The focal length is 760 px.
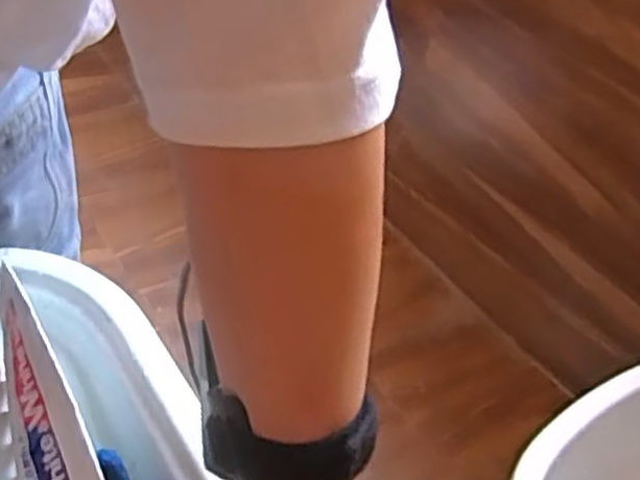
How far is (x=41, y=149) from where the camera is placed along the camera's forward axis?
459mm

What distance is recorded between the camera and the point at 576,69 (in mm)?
1289

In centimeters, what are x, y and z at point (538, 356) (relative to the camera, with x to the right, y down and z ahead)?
(37.5, 20.5, 152.4)

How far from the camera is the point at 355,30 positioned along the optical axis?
0.214 meters

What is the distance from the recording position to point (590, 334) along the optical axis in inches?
57.16

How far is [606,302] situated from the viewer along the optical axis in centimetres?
141.1

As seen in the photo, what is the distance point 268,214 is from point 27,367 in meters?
0.235

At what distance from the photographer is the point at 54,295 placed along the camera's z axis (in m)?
0.455

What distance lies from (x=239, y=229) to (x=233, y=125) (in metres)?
0.040

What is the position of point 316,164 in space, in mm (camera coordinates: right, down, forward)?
(-3, -23, 234)

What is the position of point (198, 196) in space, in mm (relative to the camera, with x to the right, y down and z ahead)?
(-42, -15, 253)

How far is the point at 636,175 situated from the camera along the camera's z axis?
1291 millimetres

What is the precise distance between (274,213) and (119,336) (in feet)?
0.766

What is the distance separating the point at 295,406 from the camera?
0.871 ft

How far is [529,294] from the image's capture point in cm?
151.0

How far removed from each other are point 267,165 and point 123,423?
9.72 inches
